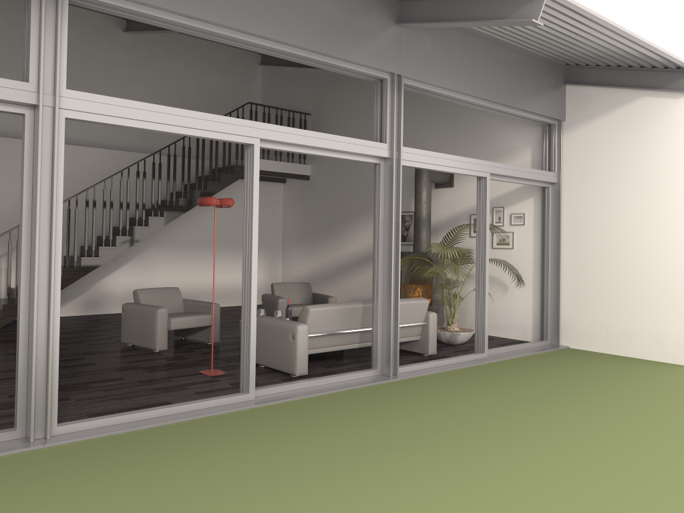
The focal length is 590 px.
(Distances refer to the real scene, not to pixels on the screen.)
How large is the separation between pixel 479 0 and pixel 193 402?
4196 millimetres

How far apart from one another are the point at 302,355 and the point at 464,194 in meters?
4.59

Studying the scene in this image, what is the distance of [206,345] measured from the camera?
7.64 m

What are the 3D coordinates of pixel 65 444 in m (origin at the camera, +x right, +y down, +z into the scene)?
(-1.80, 1.38, 3.86)

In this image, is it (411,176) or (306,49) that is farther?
(411,176)

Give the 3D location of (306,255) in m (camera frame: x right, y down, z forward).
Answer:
(-0.76, 0.46, 12.54)

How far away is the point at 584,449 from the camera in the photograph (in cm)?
393

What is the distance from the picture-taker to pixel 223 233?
1231 centimetres

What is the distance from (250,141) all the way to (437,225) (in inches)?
213

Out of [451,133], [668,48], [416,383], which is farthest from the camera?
[451,133]

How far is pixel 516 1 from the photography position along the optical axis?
4969mm

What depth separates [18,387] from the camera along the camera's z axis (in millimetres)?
3894

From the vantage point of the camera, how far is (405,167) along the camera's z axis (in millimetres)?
10378

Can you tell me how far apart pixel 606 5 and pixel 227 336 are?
22.2 feet

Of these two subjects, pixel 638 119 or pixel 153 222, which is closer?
pixel 638 119

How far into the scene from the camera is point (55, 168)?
12.9ft

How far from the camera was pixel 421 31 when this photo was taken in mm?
6215

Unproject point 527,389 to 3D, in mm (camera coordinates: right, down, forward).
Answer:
(1751, 1469, 5590)

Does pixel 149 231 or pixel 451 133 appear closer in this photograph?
pixel 451 133

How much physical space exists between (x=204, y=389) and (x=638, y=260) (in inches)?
211

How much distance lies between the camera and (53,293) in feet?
12.8

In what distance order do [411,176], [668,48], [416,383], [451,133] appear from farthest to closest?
[411,176]
[451,133]
[668,48]
[416,383]

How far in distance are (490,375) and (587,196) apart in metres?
3.08
